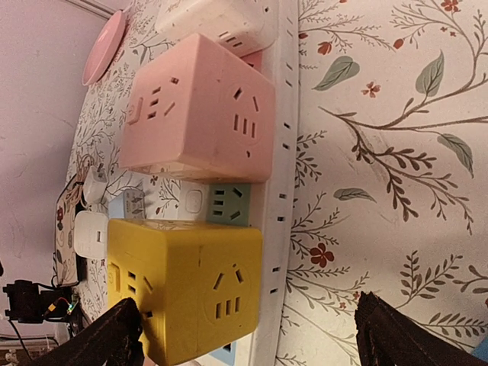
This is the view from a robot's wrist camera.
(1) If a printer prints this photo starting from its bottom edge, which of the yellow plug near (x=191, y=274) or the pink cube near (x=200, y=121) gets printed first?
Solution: the yellow plug
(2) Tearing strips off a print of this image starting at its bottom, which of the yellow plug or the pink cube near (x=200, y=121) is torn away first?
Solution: the yellow plug
